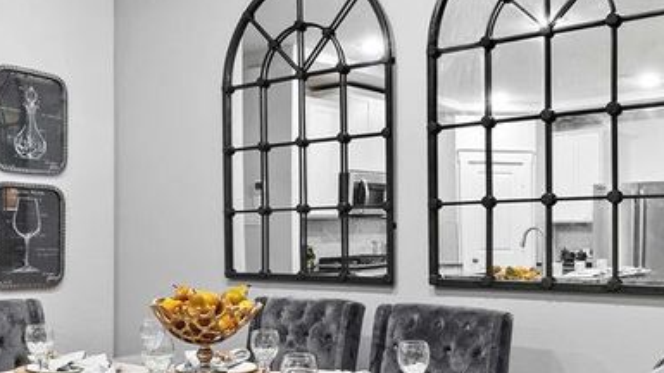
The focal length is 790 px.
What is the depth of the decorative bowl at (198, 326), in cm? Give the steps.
Edges: (242, 284), (185, 344)
Actual span ≈ 21.5 cm
Span in pixels = √((242 − 185)² + (344 − 284)²) = 83 px
Distance = focal length × actual span ÷ span in pixels = 790 × 21.5 ÷ 83 = 204.6 cm
